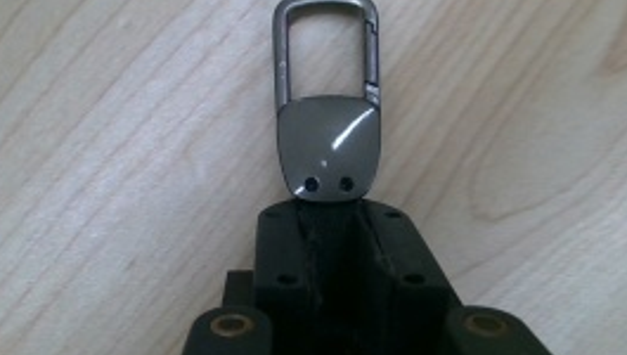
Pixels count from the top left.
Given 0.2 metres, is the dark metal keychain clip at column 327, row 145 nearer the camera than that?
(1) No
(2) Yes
2
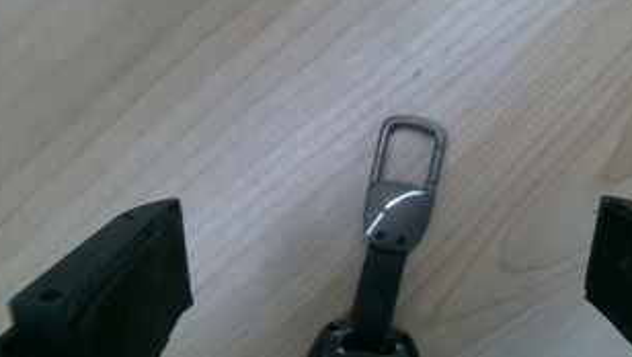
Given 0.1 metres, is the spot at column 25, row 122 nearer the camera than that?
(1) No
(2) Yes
1
